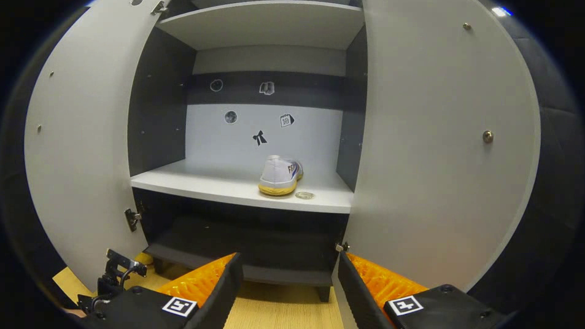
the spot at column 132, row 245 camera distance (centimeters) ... 29.6
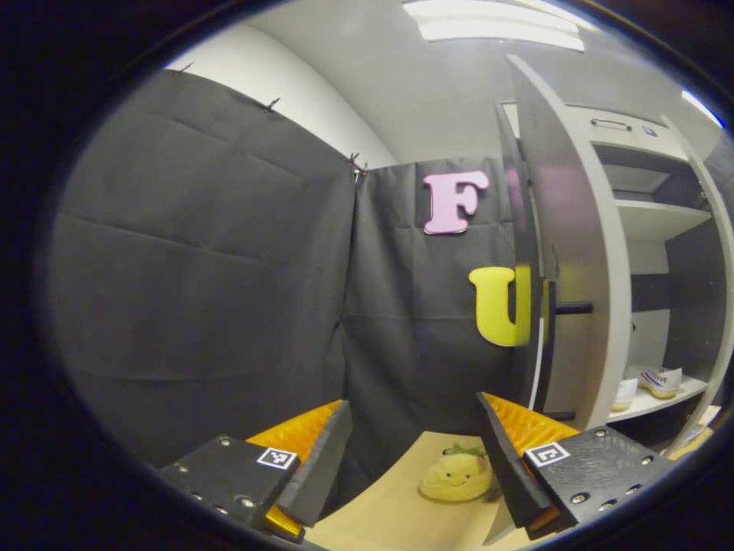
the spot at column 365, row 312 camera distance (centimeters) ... 108.7
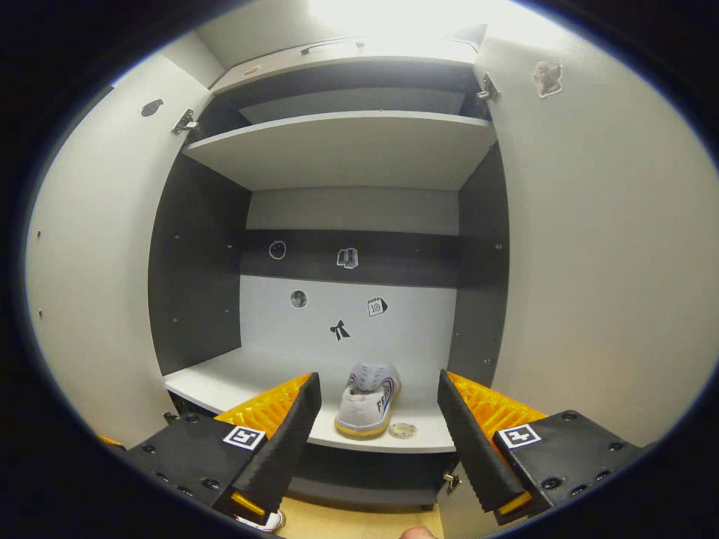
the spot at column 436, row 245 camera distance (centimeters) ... 45.4
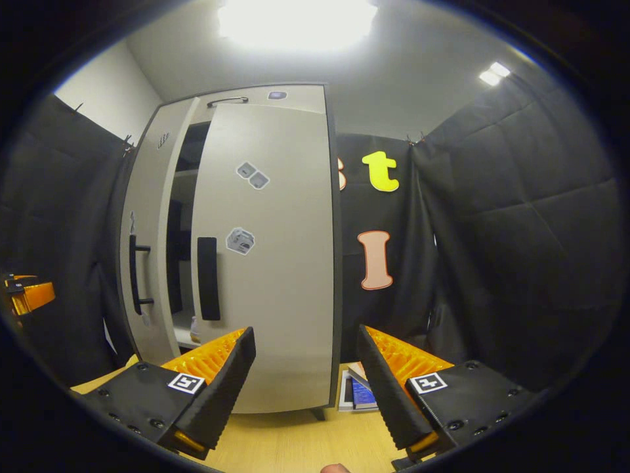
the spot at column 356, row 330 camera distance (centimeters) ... 95.5
